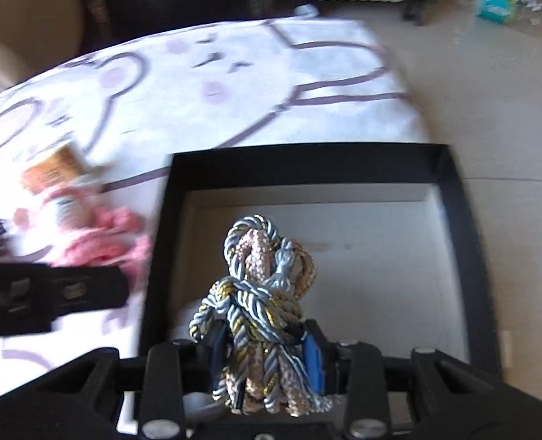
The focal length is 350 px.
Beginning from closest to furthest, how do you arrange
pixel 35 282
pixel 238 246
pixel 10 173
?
pixel 35 282
pixel 238 246
pixel 10 173

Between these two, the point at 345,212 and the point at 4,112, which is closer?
the point at 345,212

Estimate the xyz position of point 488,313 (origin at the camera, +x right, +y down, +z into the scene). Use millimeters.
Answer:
(123, 50, 167)

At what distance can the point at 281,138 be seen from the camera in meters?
0.332

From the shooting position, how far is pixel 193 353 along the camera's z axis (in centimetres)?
9.5

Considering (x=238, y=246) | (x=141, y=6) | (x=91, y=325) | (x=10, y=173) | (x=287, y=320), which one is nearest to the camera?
(x=287, y=320)

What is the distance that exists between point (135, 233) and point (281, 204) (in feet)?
0.417

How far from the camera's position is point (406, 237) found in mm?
264

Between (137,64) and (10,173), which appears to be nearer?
(10,173)

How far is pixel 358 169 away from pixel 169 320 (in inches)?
6.71

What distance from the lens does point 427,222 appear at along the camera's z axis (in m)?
0.268

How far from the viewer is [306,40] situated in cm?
42.0

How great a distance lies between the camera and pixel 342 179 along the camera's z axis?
0.862 feet

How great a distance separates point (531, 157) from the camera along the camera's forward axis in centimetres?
50.3

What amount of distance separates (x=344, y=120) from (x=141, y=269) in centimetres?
23.2

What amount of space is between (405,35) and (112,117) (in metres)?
0.680

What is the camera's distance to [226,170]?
10.09 inches

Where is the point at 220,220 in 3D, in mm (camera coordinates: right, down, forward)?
(-40, 1, 285)

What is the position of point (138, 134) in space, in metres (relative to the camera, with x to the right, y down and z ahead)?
(-0.145, -0.096, 0.363)

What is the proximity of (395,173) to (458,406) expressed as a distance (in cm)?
21.8

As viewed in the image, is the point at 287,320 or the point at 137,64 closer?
the point at 287,320

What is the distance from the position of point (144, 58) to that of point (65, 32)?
1.596 feet

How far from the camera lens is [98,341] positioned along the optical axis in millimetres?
247
